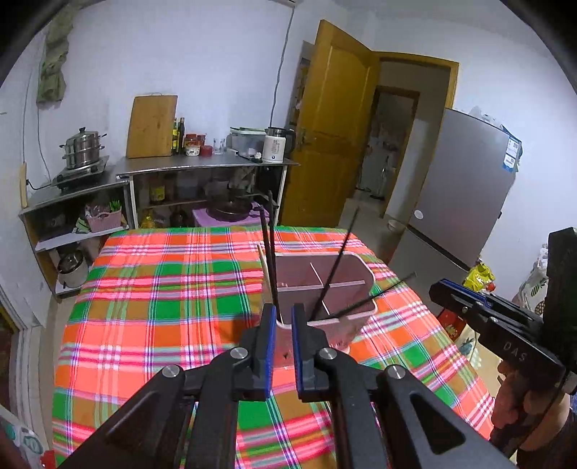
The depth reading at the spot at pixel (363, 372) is seven centimetres.
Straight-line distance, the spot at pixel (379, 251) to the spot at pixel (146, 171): two hundred sixteen centimetres.
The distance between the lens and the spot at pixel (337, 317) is twenty-six centimetres.
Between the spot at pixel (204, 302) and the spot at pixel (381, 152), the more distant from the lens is the spot at pixel (381, 152).
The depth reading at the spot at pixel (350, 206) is three hundred thirteen centimetres.
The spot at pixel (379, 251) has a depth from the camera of two hundred nineteen centimetres.
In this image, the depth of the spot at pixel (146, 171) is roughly ninety-three centimetres.
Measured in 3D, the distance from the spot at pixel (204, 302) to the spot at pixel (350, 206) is three hundred seven centimetres.
